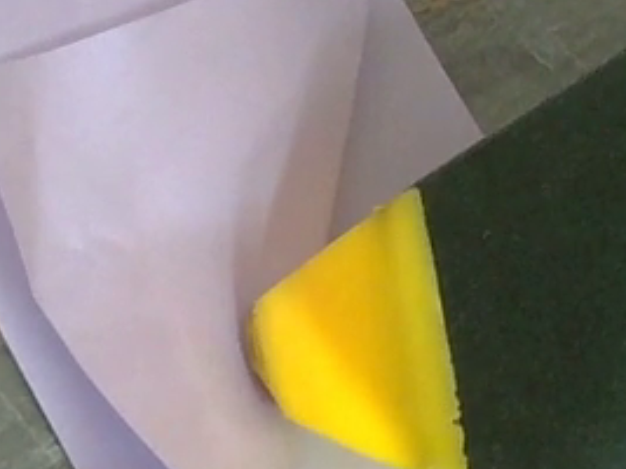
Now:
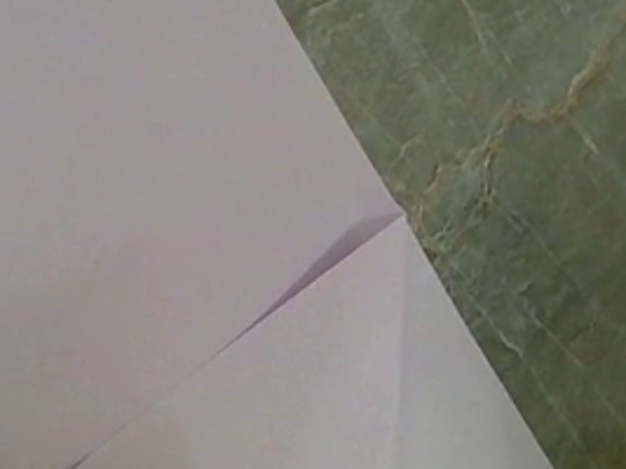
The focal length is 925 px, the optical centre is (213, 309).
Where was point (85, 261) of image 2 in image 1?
out of view
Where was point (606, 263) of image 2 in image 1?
out of view
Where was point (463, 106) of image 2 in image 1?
out of view
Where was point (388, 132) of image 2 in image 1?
out of view
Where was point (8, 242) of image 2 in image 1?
out of view
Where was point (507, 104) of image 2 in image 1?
out of view
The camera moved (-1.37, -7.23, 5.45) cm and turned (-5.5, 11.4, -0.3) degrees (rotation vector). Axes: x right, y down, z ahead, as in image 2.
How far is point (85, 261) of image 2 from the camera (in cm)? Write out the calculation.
Match in image 1: out of view, so can't triangulate
Estimated depth ≈ 10.1 cm
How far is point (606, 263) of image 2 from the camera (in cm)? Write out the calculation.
Match in image 1: out of view, so can't triangulate
Estimated depth ≈ 14.9 cm
